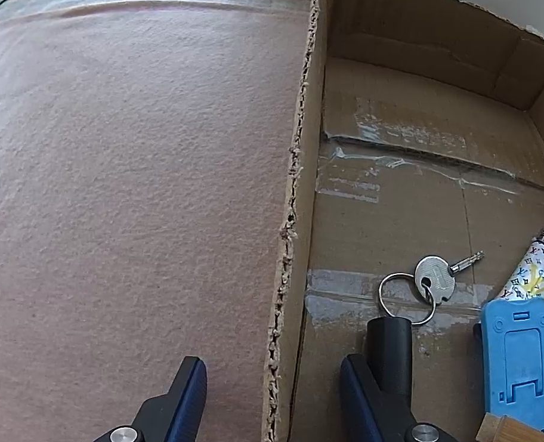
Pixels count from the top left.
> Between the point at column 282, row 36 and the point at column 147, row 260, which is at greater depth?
The point at column 282, row 36.
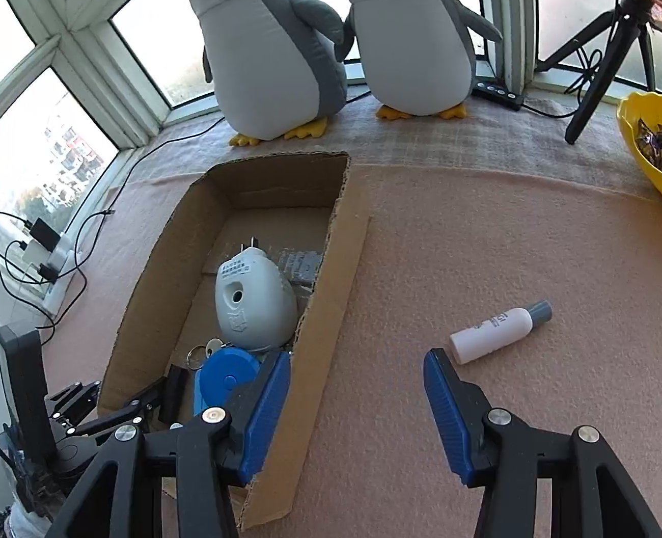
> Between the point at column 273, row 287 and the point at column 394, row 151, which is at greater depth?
The point at column 394, row 151.
